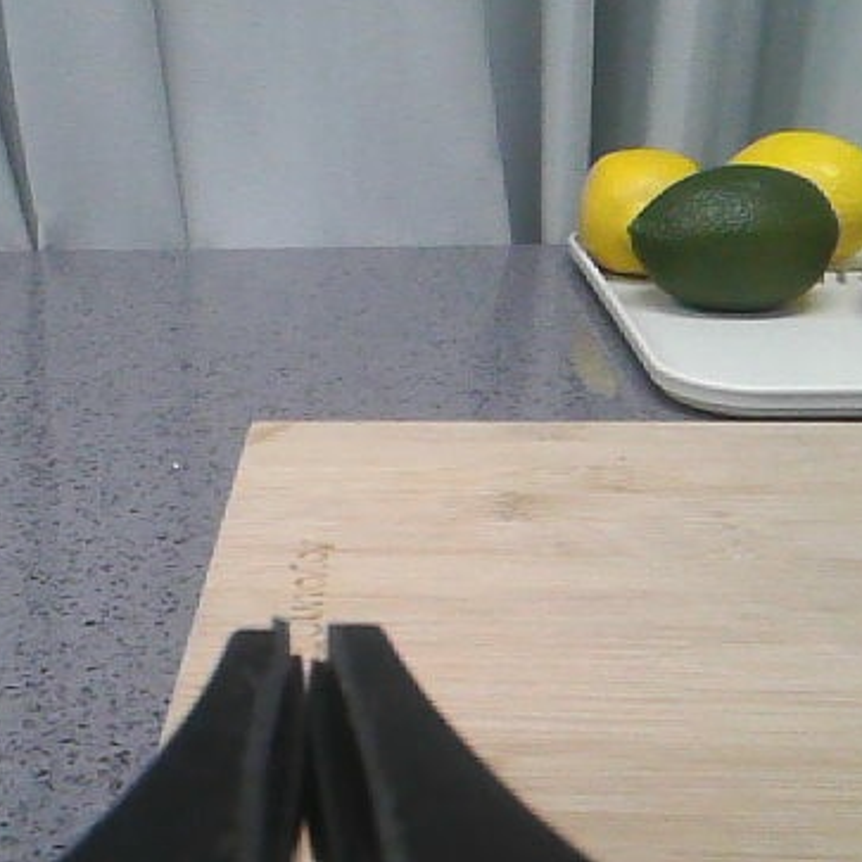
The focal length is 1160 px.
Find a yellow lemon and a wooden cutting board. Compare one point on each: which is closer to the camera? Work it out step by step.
Yellow lemon: at (628, 176), depth ≈ 57.4 cm
Wooden cutting board: at (756, 656), depth ≈ 25.3 cm
Depths: 25.3 < 57.4
Answer: wooden cutting board
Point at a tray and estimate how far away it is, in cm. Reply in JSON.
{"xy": [839, 355], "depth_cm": 47.8}
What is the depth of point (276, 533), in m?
0.312
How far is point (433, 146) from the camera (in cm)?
66.2
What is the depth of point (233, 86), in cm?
65.4
